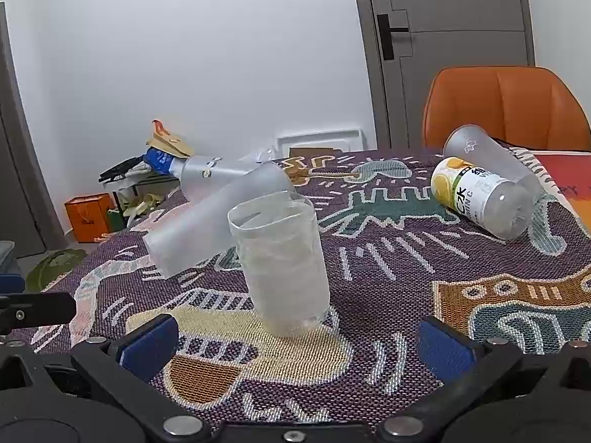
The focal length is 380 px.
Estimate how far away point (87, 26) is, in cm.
188.8
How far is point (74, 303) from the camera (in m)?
0.186
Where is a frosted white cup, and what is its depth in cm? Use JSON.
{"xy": [276, 233], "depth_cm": 25.4}
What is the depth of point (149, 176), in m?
2.125
